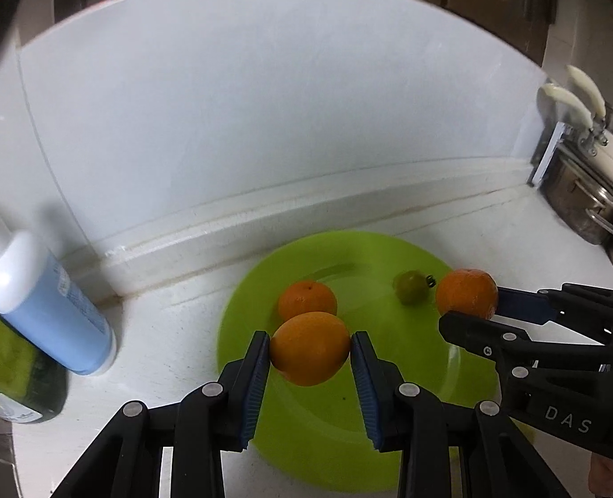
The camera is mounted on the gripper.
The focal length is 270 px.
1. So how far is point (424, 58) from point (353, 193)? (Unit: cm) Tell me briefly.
Around 16.3 cm.
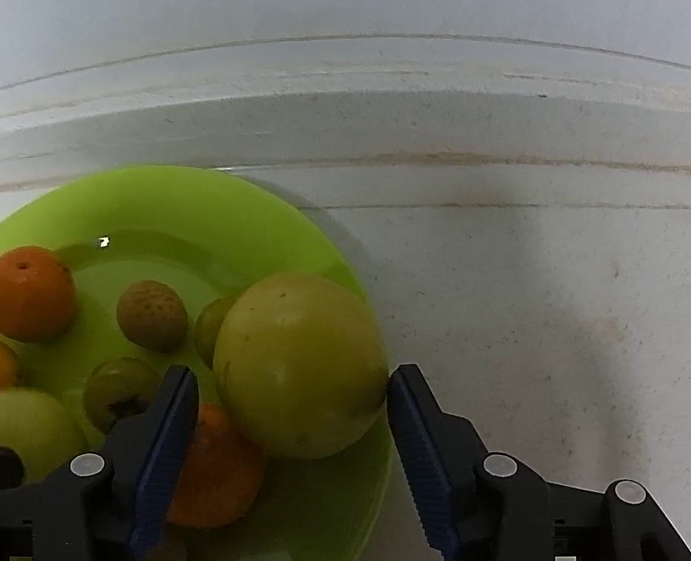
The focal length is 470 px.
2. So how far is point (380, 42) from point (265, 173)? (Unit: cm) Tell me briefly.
Around 8.7 cm.
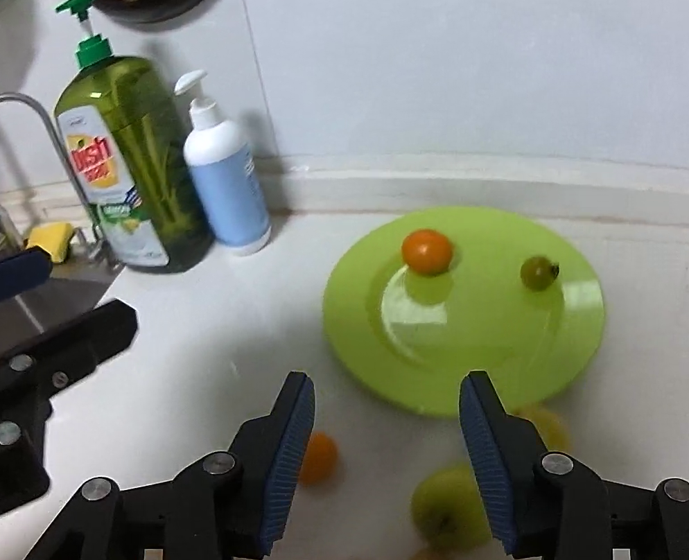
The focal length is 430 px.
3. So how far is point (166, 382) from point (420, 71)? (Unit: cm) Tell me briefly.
Around 34.8 cm.
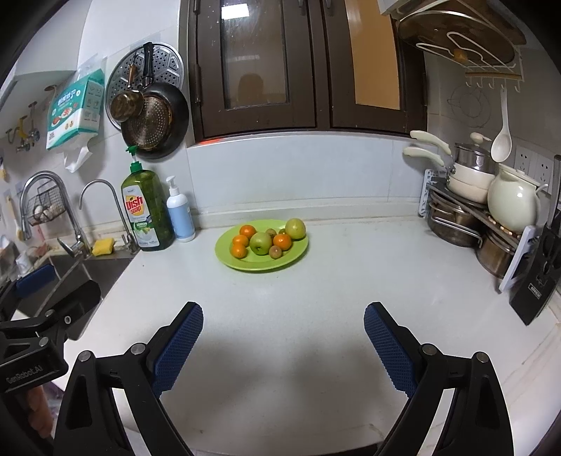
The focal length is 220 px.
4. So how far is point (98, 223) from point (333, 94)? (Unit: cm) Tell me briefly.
Around 95.6 cm.
